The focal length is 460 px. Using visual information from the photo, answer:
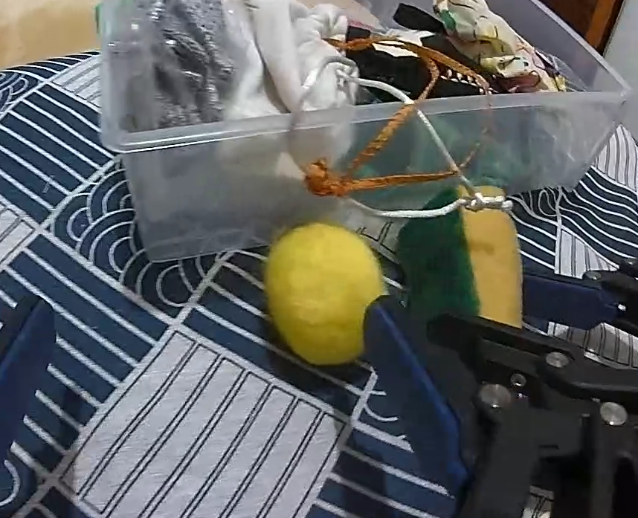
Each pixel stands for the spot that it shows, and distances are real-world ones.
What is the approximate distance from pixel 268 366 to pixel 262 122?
8.5 centimetres

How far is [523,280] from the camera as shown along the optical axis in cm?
17.1

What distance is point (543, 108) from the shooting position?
0.555 ft

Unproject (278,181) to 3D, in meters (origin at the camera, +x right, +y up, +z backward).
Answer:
(-0.013, 0.025, -0.149)

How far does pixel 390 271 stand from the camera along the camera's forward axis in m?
0.195

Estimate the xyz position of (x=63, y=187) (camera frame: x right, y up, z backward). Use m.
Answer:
(-0.113, 0.030, -0.180)

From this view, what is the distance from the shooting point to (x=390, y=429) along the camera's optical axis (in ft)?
0.514

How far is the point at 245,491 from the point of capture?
0.134 meters

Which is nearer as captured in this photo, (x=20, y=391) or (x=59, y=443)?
(x=20, y=391)

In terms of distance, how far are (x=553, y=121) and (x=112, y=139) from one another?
0.183m

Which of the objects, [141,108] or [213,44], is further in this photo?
[213,44]

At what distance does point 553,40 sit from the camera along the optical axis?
0.231m

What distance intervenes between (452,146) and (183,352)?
12.5 cm

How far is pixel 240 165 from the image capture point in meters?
0.136

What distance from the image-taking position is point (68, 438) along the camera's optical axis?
0.417ft

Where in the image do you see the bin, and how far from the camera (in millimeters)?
(358, 140), 141 millimeters

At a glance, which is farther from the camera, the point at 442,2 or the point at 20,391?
the point at 442,2
